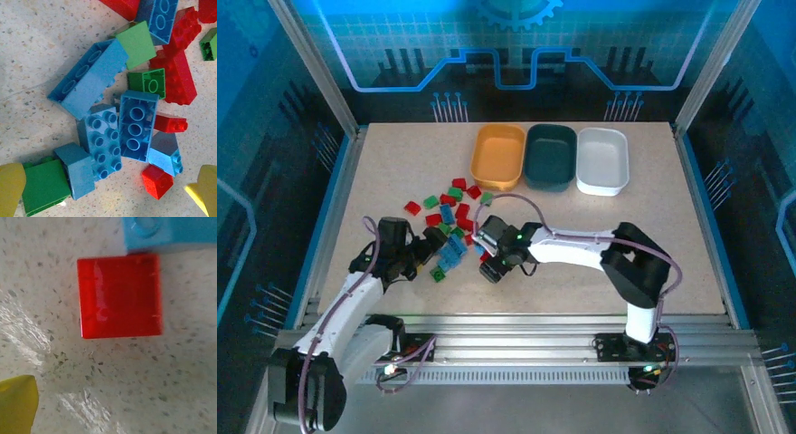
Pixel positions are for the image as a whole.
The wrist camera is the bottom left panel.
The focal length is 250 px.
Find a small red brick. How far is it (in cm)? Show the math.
Position in the image: (120, 295)
Opposite edges: (79, 298), (160, 294)
Size in pixels = √((160 - 79)² + (298 - 294)²) = 81 px
Real size ≈ 3.2 cm
Distance from the camera = focal length × real size / size in pixels = 250 × 3.2 / 81 = 9.9 cm
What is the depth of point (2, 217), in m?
0.12
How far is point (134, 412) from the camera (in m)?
0.12
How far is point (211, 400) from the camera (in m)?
0.12
